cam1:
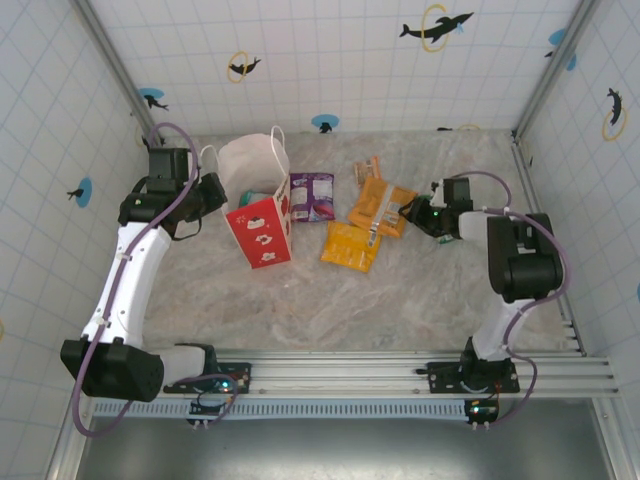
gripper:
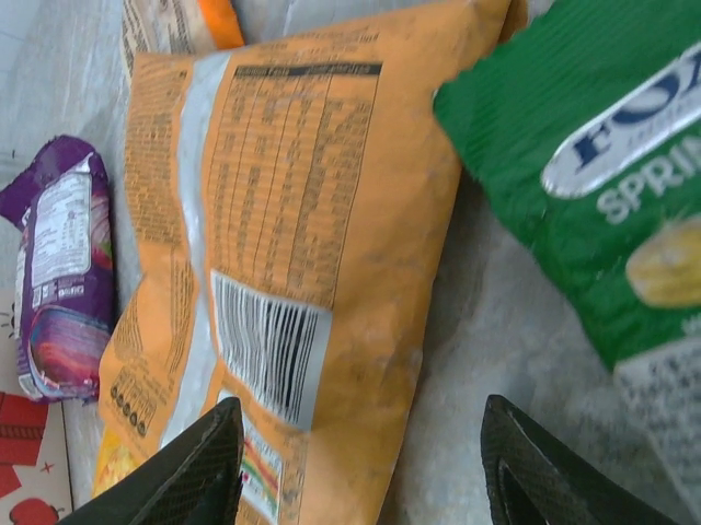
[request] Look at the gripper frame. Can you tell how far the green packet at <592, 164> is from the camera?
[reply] Around 6.9 cm
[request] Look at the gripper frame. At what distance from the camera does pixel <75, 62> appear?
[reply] Around 31.8 cm
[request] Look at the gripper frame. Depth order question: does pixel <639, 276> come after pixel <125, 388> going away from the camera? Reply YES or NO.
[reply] NO
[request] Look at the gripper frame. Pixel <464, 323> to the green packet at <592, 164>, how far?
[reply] Around 4.9 cm
